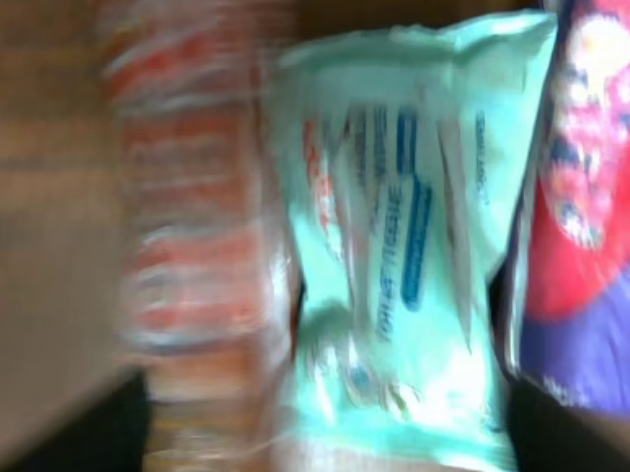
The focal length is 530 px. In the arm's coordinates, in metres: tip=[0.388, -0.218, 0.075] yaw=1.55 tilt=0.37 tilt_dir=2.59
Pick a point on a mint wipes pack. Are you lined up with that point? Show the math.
Mint wipes pack: at (403, 105)
Spot straight below the gripper: (282, 294)
Offset right in the picture ≈ 0.028 m
Offset up in the picture ≈ 0.053 m
Picture right, in the arm's axes = (cos(yaw), sin(yaw)) = (cos(1.55), sin(1.55)) = (0.021, 1.000)
Picture up, in the arm's axes = (-sin(yaw), cos(yaw)) = (-1.000, 0.021)
Move = offset right * picture right + offset up * picture up = 0.028 * (0.021, 1.000) + 0.053 * (-1.000, 0.021) = (-0.052, 0.029) m
Goal = tip + move = (0.388, -0.218) + (-0.052, 0.029) = (0.336, -0.189) m
Distance to move = sqrt((-0.052)^2 + 0.029^2) = 0.060 m
Lined up (within 0.02 m)? 0.060 >= 0.02, so no
